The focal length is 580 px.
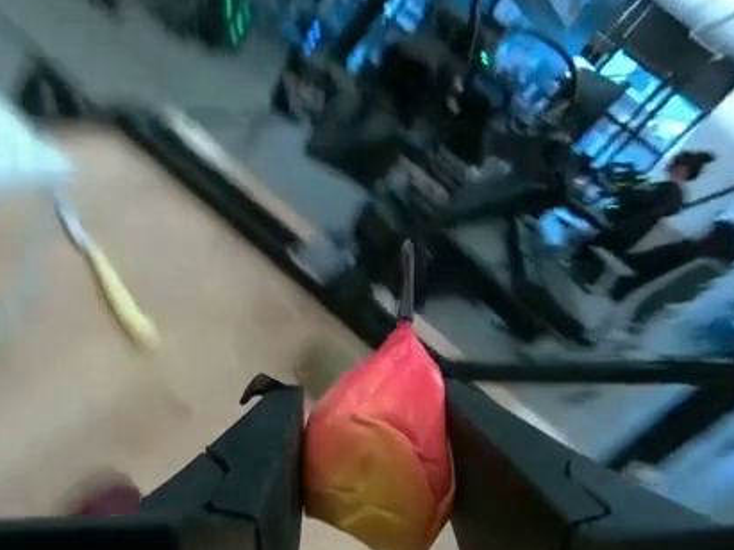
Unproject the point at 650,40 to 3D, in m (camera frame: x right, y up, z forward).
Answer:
(1.511, 1.254, 3.274)

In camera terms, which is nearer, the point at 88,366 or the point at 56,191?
the point at 88,366

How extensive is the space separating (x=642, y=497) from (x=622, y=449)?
660 millimetres

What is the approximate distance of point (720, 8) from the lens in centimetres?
320.9

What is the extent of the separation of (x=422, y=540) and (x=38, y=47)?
3.492 meters

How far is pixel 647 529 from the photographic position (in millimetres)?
58

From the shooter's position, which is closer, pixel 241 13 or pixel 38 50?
pixel 38 50

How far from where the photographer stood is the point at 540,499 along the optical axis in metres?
0.066

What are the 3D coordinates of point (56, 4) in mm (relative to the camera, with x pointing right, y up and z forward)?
(-1958, 1707, 3523)

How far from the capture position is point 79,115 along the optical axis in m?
0.646

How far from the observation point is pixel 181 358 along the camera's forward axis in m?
0.475

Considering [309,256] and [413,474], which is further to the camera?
[309,256]

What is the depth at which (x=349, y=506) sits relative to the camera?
0.087 metres

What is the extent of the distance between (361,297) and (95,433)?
15.62 inches

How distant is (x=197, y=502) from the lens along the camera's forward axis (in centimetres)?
6.0

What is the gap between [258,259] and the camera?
694mm

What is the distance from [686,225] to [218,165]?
331.1 cm
